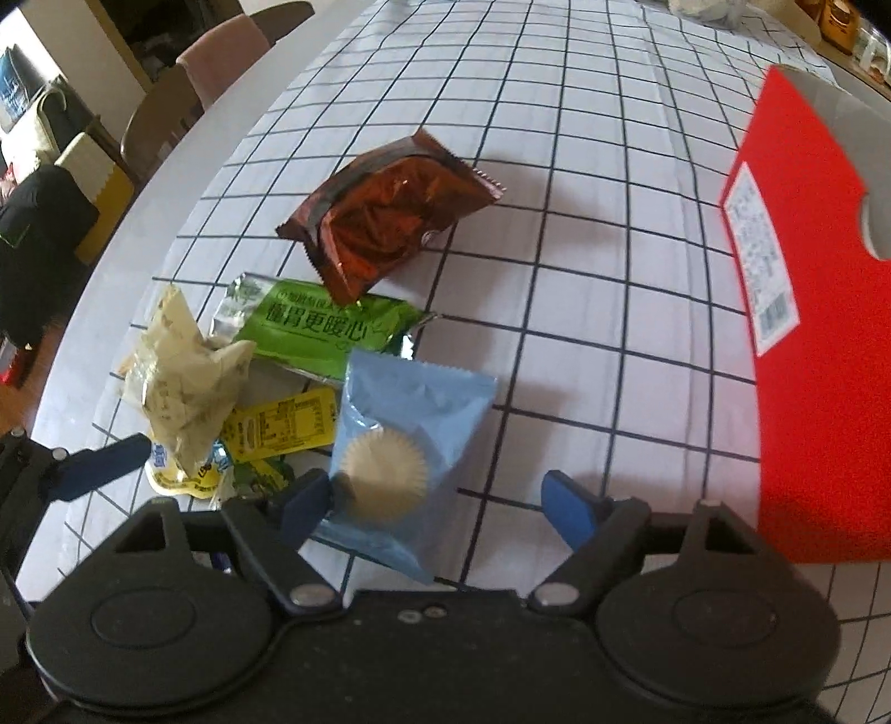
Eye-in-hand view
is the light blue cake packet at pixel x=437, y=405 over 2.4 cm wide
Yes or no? Yes.
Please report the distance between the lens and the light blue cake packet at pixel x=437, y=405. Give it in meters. 0.141 m.
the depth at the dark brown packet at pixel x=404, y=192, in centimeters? 17.3 cm.
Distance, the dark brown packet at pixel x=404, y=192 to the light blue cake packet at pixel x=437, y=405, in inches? 3.9 in.
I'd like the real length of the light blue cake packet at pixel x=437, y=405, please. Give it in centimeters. 7.1 cm.
